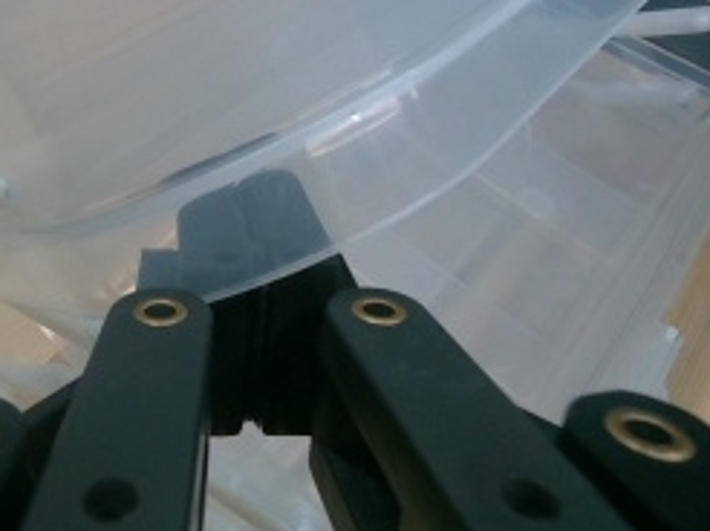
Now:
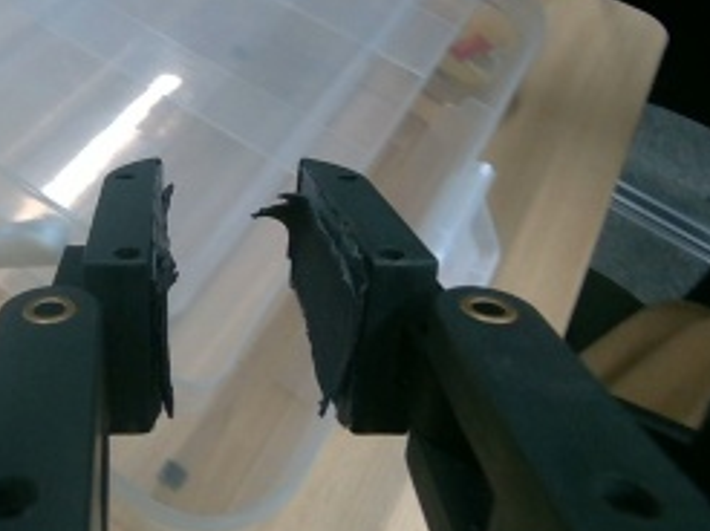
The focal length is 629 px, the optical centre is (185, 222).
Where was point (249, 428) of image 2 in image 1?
out of view
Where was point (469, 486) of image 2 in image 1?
on the gripper
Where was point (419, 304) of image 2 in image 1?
on the gripper
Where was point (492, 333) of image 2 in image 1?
on the gripper
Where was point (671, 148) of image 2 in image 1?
out of view
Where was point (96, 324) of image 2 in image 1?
on the gripper
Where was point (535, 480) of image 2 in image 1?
on the gripper
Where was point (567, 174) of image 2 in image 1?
out of view
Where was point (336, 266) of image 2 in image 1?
on the gripper
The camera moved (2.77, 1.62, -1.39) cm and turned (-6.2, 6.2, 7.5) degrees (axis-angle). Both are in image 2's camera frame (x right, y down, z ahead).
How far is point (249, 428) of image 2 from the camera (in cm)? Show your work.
Match in image 1: out of view, so can't triangulate
Estimated depth ≈ 28.9 cm
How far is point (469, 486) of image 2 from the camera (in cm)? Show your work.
Match in image 1: it moves with the camera, so can't triangulate
Estimated depth ≈ 7.2 cm
